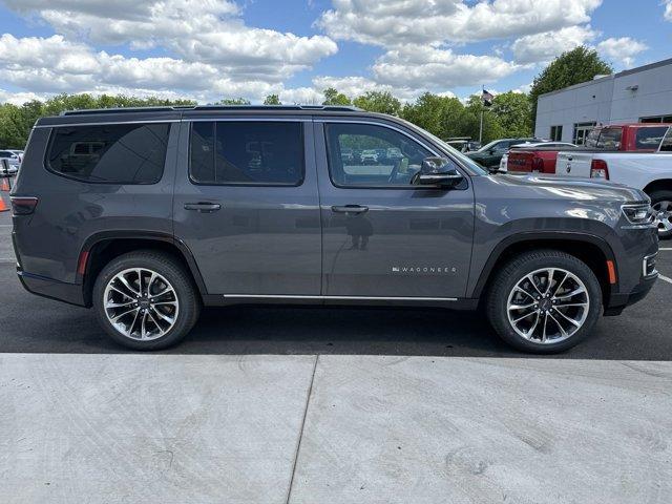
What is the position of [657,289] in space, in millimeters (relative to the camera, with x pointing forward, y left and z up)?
(5973, -3610, -418)

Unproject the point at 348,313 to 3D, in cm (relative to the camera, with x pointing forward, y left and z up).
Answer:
(525, -12, -61)

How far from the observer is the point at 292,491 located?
2568mm

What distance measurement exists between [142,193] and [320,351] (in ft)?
6.04

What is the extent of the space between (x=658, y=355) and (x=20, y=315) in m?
5.70

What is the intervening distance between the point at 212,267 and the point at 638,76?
30523mm

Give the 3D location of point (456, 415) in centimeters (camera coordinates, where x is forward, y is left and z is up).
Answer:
(325, -73, -100)

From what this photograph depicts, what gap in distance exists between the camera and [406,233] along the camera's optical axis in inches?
155

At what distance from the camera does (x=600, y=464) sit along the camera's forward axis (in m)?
2.76

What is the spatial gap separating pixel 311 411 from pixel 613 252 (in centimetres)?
252

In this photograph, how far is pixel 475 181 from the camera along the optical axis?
3.97 meters

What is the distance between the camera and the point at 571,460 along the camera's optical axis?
9.17ft

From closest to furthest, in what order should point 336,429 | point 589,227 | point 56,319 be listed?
point 336,429, point 589,227, point 56,319

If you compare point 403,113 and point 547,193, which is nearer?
point 547,193

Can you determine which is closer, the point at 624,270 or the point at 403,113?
the point at 624,270

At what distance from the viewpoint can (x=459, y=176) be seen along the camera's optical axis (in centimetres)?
390

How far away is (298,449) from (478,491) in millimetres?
955

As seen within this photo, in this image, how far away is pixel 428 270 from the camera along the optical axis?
4.01 meters

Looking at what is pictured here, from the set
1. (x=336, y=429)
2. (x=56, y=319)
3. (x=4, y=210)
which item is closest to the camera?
(x=336, y=429)

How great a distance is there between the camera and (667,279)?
20.9ft

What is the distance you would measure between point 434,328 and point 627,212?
6.01ft

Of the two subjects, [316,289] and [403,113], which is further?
[403,113]

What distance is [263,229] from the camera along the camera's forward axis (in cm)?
398
